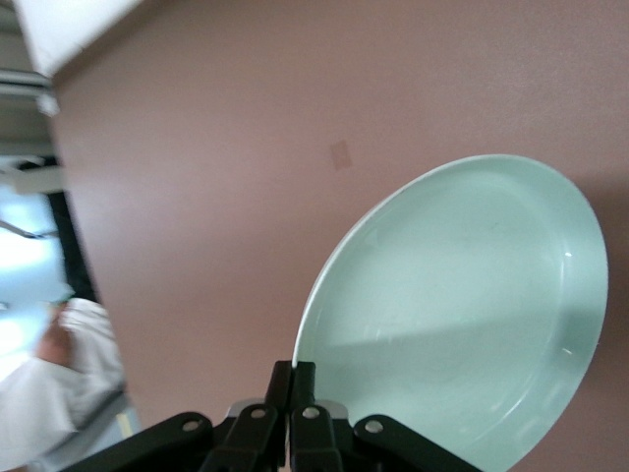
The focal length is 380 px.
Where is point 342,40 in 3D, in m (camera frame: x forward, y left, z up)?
(0.390, -0.026, 0.205)

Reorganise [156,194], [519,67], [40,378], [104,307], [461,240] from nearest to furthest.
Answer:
[461,240] < [519,67] < [156,194] < [104,307] < [40,378]

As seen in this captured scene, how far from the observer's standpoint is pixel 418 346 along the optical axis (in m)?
0.178

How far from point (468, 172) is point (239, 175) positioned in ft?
1.319

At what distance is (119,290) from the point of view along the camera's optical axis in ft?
2.566

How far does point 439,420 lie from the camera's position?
7.49 inches

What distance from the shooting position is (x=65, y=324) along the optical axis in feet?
3.848

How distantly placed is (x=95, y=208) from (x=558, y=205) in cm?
80.4

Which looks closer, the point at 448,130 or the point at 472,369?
the point at 472,369

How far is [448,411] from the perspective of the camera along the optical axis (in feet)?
0.628

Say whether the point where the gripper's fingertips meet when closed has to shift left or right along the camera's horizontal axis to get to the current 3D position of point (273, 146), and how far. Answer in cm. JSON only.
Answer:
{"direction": "left", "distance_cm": 4.4}

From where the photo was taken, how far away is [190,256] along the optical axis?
61.9cm

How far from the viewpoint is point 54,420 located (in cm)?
110.3

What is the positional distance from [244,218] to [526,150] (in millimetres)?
352

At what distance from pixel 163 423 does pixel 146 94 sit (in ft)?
1.931

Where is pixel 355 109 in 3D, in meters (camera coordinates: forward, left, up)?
(0.400, -0.040, 0.137)

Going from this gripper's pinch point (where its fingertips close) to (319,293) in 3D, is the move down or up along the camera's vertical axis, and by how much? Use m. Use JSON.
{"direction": "up", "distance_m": 0.041}

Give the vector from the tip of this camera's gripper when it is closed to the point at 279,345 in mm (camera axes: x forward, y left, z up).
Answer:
(389, 45, -91)

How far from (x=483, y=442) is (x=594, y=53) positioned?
0.288m

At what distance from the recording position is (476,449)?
19.4 centimetres

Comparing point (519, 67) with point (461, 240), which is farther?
point (519, 67)

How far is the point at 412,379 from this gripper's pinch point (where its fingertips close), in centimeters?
5.9

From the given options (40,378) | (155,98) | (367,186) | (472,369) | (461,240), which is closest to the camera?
(461,240)

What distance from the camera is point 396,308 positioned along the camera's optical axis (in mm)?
170

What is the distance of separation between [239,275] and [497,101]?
0.400 m

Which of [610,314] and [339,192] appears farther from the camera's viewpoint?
[339,192]

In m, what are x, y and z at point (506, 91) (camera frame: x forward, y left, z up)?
(0.321, -0.161, 0.126)
